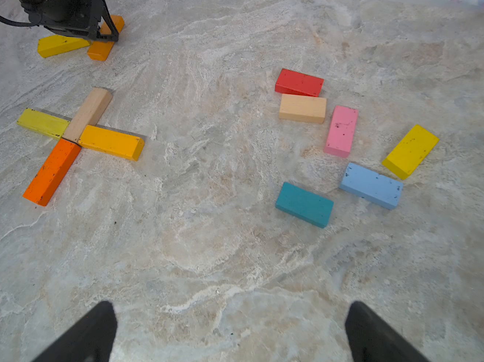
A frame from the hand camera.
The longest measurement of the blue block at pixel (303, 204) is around 2.4 inches.
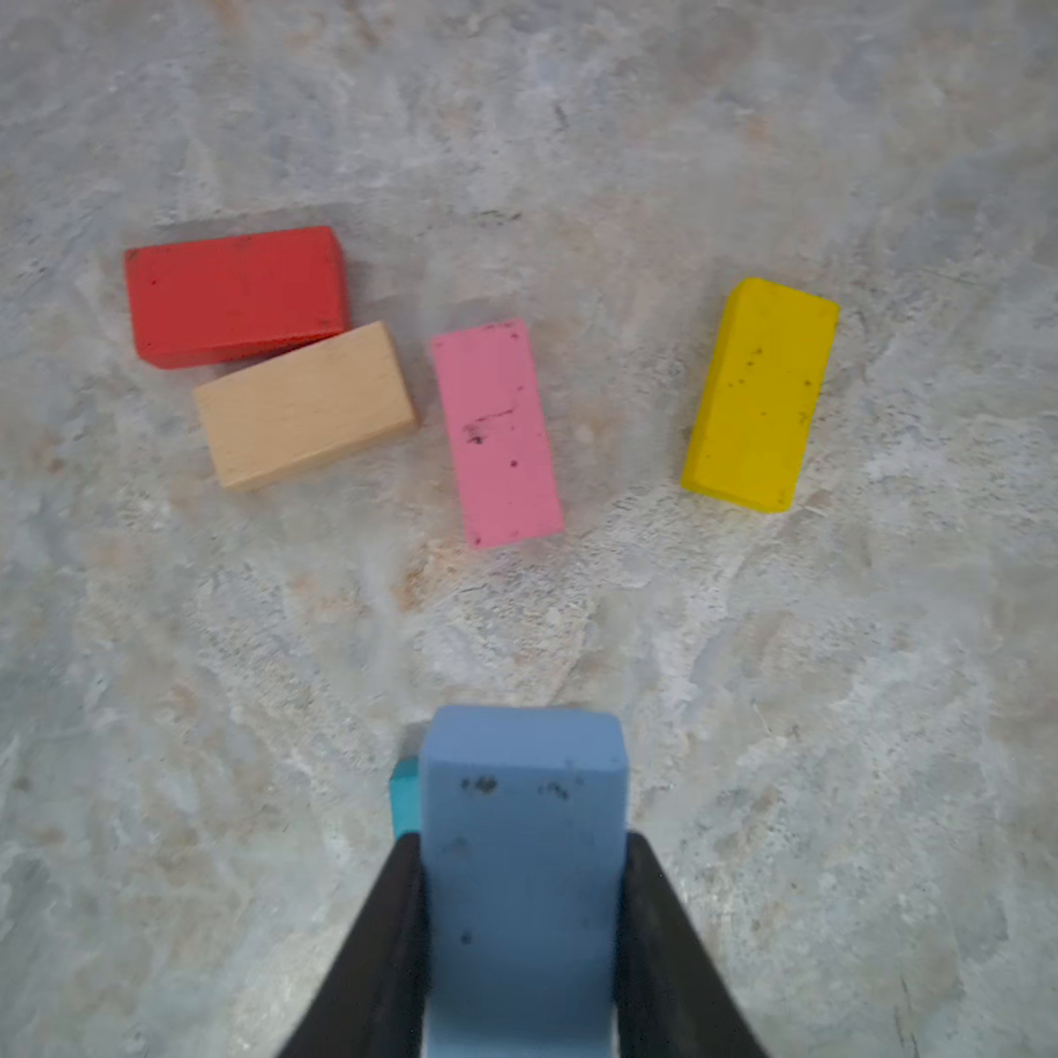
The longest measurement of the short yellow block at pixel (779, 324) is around 2.4 inches.
